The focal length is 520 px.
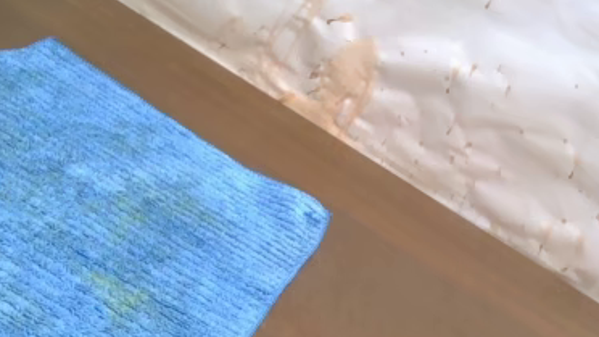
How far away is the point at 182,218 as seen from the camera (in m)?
0.386

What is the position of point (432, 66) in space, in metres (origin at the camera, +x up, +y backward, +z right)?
(0.114, -0.580, 0.150)

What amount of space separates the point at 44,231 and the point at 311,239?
194 millimetres

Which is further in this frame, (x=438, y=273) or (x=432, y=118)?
(x=432, y=118)

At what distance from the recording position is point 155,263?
34.0cm

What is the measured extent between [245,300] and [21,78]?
10.13 inches

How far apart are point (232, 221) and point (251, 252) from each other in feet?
0.107

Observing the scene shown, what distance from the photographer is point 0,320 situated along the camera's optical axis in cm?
26.7

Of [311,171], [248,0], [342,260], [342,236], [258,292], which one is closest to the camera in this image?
[258,292]

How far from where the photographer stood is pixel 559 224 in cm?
58.8

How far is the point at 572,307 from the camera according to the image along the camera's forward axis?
55.8cm

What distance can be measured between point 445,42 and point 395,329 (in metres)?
0.328

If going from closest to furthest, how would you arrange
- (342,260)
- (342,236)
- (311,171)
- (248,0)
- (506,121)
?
1. (342,260)
2. (342,236)
3. (311,171)
4. (506,121)
5. (248,0)

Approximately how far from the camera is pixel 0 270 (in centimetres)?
28.9

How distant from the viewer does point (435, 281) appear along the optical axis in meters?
0.474

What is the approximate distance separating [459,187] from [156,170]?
0.360 metres

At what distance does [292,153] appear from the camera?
1.797 feet

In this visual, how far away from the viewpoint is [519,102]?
0.564 metres

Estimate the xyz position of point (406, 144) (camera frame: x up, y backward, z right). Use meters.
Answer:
(0.029, -0.616, 0.129)

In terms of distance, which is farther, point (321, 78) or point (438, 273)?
point (321, 78)

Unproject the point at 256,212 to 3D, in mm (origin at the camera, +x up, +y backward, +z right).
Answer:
(-36, -430, -33)

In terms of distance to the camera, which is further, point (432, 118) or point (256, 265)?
point (432, 118)

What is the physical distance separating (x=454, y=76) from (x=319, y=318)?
0.337m
